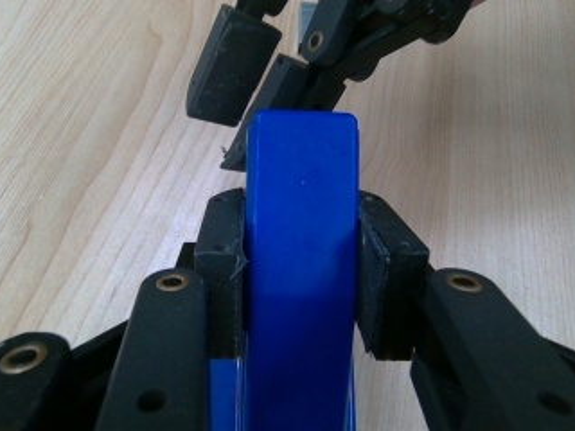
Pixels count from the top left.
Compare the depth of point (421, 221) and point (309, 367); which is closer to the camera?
point (309, 367)
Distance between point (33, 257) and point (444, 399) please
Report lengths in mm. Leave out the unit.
158
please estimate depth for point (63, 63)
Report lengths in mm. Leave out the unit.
202
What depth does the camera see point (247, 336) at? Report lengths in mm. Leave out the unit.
75
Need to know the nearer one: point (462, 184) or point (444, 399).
point (444, 399)
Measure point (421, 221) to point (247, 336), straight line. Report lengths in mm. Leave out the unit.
123
